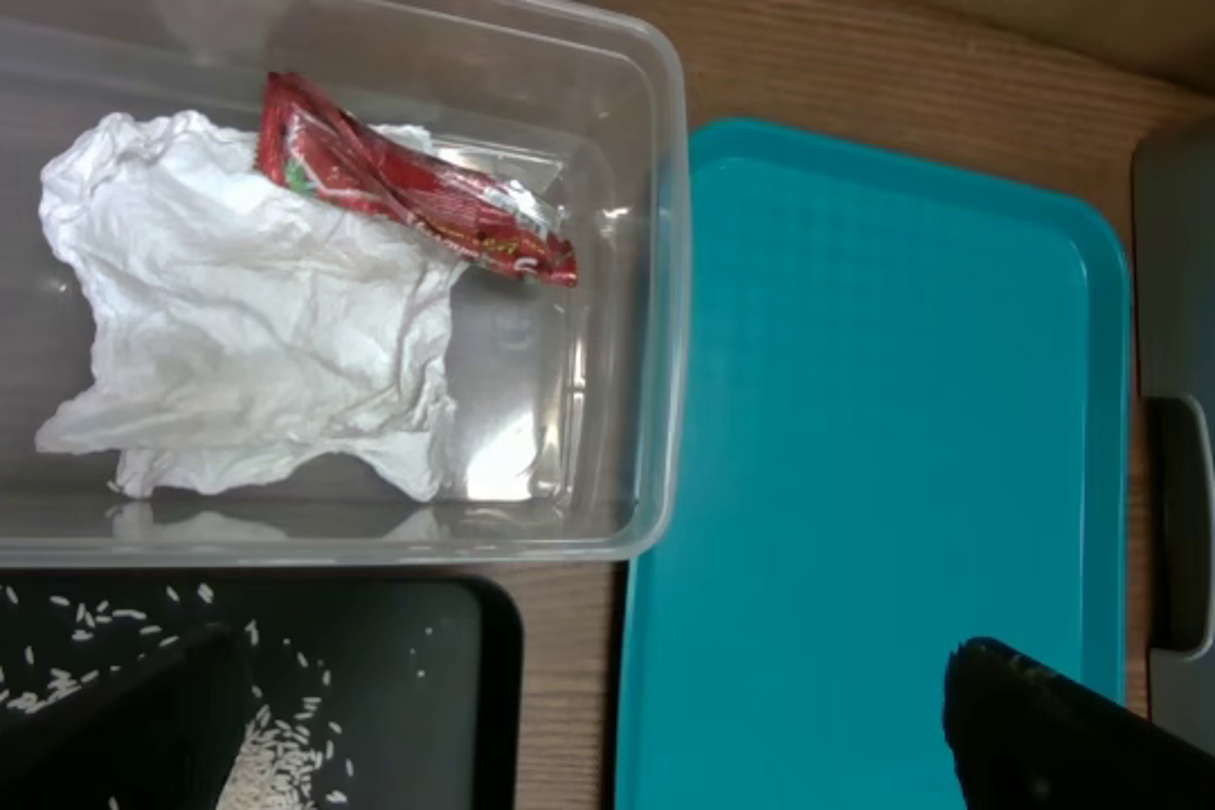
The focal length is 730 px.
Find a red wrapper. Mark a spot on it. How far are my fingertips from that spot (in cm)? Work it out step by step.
Where the fingertips would meet: at (594, 666), depth ≈ 9.5 cm
Red wrapper: at (408, 183), depth ≈ 29.3 cm
Forward = object depth - fingertip depth = 29.3 - 9.5 = 19.8 cm
Right of the fingertips ≈ -7.7 cm
Down from the fingertips ≈ -12.4 cm
Straight-line distance = sqrt(forward^2 + right^2 + down^2) = sqrt(19.8^2 + (-7.7)^2 + (-12.4)^2) = 24.6 cm
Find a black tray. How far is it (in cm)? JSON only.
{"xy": [442, 673], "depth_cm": 31.4}
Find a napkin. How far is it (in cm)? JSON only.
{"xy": [264, 338], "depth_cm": 27.5}
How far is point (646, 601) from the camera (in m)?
0.344
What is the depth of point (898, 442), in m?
0.395
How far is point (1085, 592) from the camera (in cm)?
42.4
